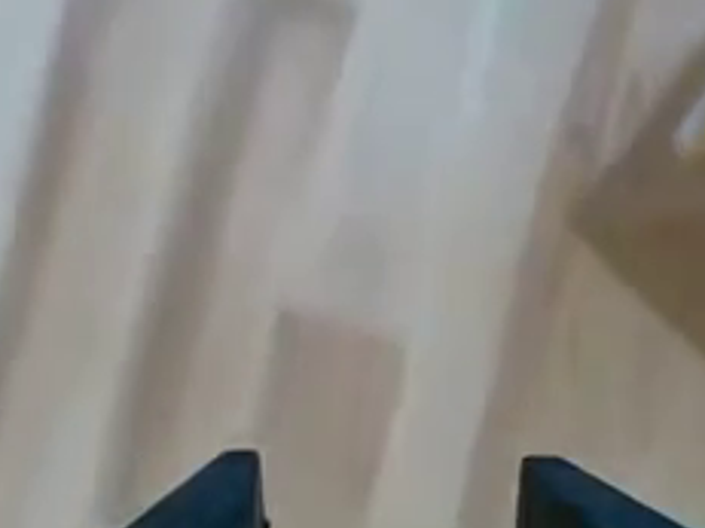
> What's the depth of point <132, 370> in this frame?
300 millimeters
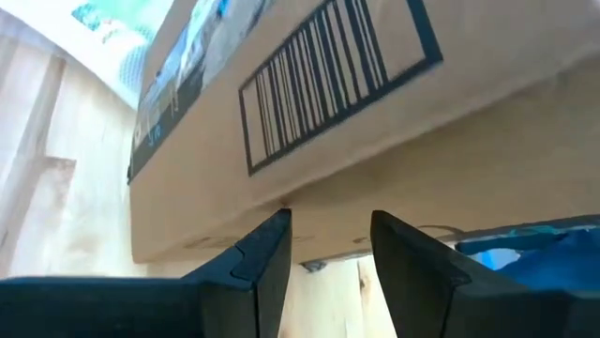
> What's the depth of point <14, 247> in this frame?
232 millimeters
